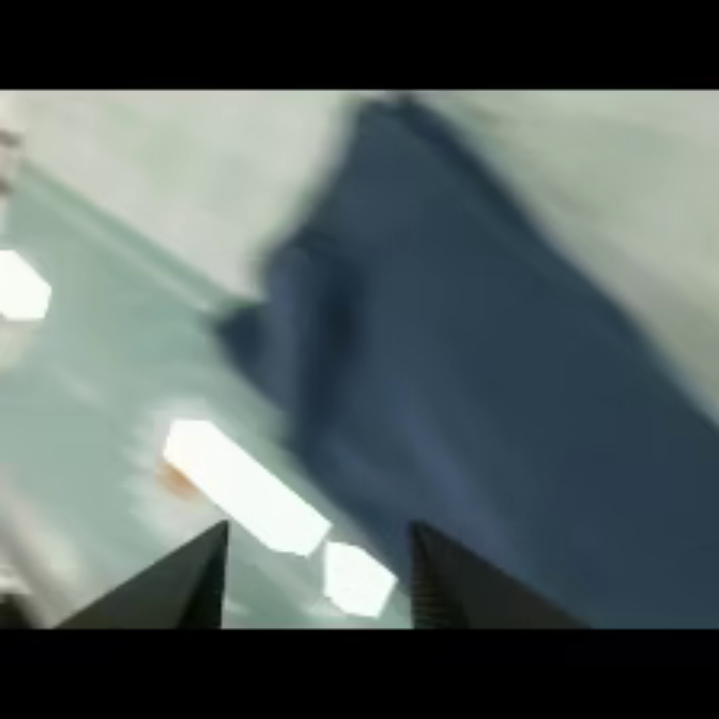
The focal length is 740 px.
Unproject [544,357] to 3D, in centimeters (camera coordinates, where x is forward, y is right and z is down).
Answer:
(32.4, 10.2, -1.8)

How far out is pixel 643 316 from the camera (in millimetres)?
296

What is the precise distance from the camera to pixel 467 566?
0.529 ft

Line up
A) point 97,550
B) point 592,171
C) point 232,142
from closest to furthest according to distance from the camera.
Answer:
point 592,171
point 232,142
point 97,550

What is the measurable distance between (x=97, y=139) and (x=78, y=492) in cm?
27.1

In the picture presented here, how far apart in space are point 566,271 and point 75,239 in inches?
14.52

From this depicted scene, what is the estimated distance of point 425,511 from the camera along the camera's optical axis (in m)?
0.376

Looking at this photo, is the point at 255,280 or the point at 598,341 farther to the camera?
the point at 255,280

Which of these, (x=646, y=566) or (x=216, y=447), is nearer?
(x=646, y=566)

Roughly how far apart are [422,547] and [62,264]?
459 mm

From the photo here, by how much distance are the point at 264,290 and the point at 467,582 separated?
0.972ft

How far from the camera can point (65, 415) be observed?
1.928 feet

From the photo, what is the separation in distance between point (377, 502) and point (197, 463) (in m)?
0.146

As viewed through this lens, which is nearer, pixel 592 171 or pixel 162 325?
pixel 592 171

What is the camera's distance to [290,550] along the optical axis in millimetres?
445

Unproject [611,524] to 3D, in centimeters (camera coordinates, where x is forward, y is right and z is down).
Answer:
(31.6, 12.9, 5.4)

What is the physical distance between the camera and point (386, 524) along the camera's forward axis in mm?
394

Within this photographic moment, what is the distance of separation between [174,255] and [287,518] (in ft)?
0.598

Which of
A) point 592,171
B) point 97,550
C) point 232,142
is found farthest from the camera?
point 97,550

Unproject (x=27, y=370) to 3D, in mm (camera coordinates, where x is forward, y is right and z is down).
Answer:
(616, -239, -24)

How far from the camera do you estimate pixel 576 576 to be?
33.1cm

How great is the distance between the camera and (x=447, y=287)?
1.142 ft

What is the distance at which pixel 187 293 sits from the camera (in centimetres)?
47.0
